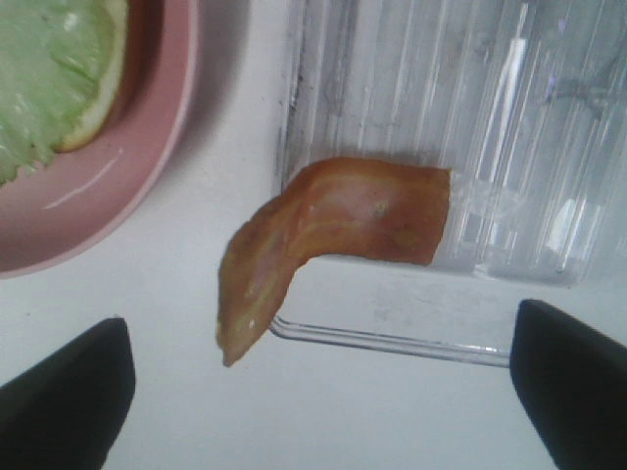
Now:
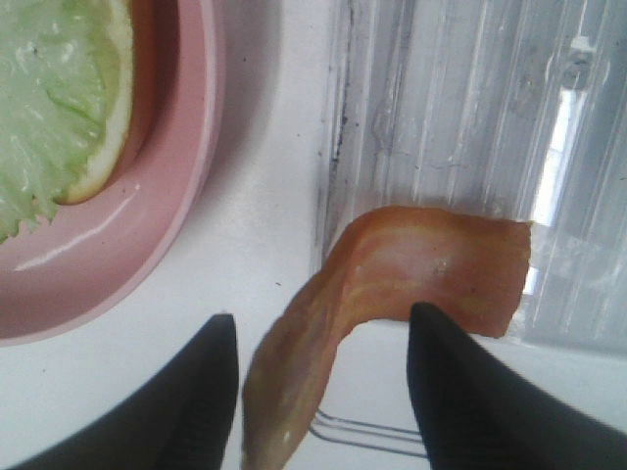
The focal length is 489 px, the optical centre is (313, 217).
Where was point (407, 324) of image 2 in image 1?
[353, 258]
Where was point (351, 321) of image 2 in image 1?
[306, 253]
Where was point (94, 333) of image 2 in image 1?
[80, 276]
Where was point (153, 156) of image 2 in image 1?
[137, 113]
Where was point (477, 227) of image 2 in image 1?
[408, 175]
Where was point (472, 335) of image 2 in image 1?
[406, 264]
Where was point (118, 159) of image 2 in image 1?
[110, 113]
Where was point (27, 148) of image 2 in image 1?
[32, 102]
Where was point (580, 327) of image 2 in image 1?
[490, 258]
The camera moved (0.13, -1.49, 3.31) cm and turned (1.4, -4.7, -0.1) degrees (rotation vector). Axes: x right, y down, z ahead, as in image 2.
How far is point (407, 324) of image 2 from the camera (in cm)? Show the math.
Match in image 1: (353, 258)
Lens distortion: small
Without the rotation = (353, 258) rotated by (-1.4, 4.7, 0.1) degrees = (394, 271)
Parallax in y = 271 − 324 = -53 px
Pixels from centre = 271 − 217 = 54 px
Depth = (focal length × move down − pixels from centre × move ahead) / parallax = (489 × (-1.49) − 54 × 3.31) / (-53) = (-728.61 − 178.74) / (-53) = -907.35 / (-53) = 17.1 cm
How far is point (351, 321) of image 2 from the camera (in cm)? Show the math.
Match in image 1: (306, 253)
Lens distortion: small
Without the rotation = (306, 253) rotated by (-1.4, 4.7, 0.1) degrees = (346, 265)
Parallax in y = 265 − 321 = -56 px
Pixels from centre = 265 − 217 = 48 px
Depth = (focal length × move down − pixels from centre × move ahead) / parallax = (489 × (-1.49) − 48 × 3.31) / (-56) = (-728.61 − 158.88) / (-56) = -887.49 / (-56) = 15.8 cm
